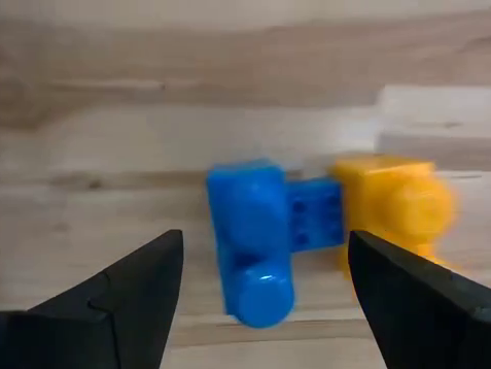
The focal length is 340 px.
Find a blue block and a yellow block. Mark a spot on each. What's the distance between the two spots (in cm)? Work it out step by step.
Blue block: pixel (252, 242), depth ≈ 12.8 cm
Yellow block: pixel (391, 210), depth ≈ 13.0 cm
Difference across the image ≈ 5.6 cm
Depth difference = 13.0 - 12.8 = 0.2 cm
Distance = √(difference across the image² + depth difference²) = √(5.6² + 0.2²) = 5.6 cm
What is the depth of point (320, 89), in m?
0.17
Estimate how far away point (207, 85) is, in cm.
16.6
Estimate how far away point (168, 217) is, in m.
0.18
